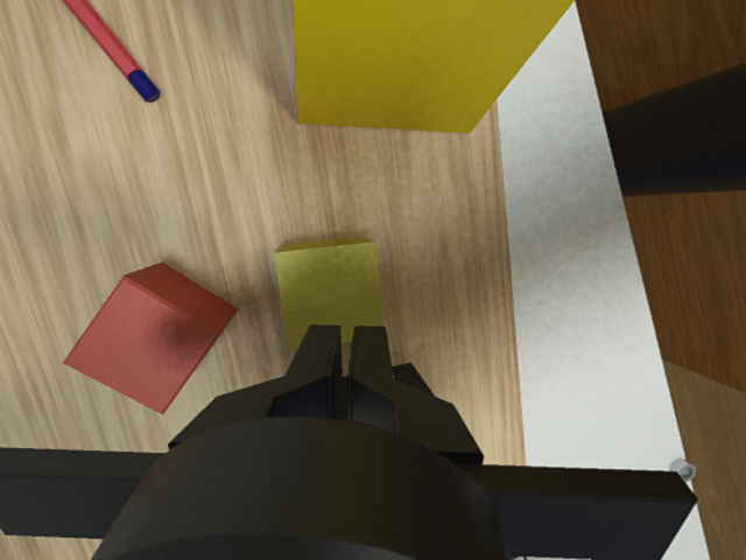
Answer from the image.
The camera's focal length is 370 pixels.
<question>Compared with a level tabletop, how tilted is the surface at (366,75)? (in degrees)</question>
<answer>~71°</answer>
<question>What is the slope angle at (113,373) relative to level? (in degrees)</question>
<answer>~0°</answer>
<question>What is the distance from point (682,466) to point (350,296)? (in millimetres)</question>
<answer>~264 mm</answer>
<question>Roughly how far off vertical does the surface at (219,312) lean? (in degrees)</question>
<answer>~0°</answer>
